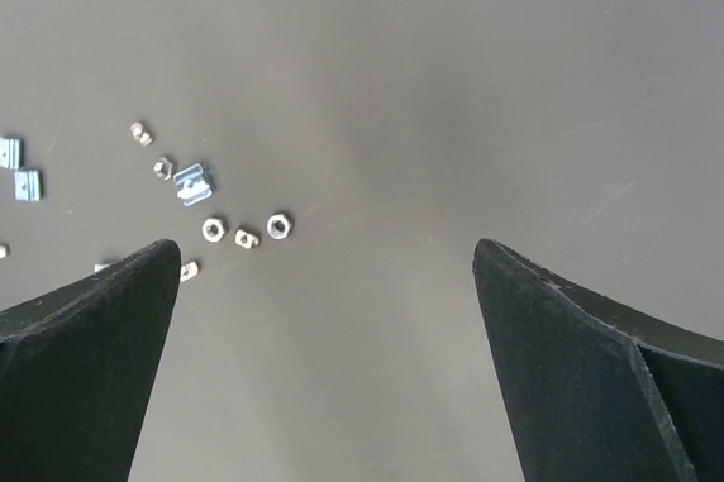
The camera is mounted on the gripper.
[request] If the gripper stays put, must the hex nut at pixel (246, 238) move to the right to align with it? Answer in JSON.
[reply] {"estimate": true}
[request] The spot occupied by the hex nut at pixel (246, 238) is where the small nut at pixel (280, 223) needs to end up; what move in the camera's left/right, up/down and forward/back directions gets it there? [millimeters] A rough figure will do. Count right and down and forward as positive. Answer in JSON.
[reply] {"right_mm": -20, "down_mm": 9, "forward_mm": 6}
